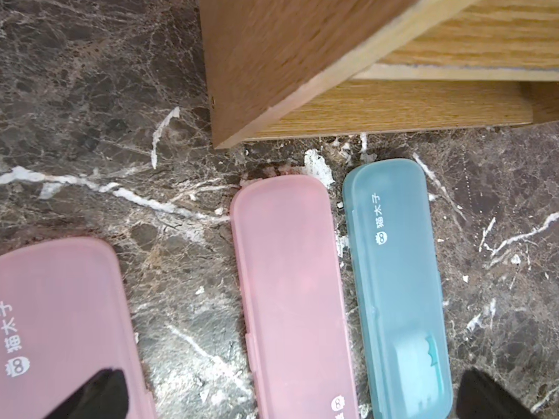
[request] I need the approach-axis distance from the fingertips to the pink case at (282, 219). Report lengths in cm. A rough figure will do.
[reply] approx. 15 cm
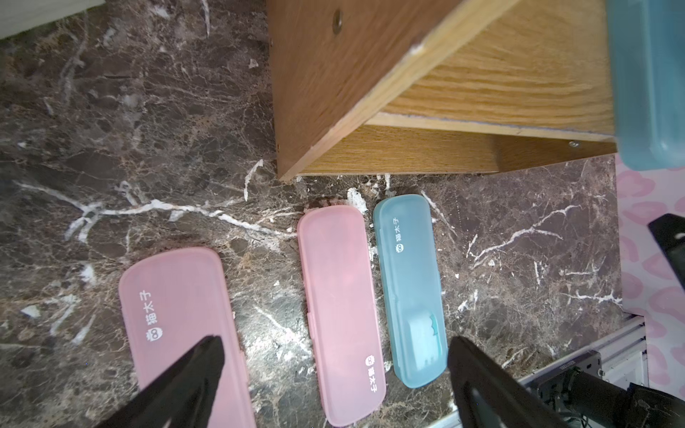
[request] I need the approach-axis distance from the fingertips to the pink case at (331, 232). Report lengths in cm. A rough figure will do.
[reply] approx. 15 cm
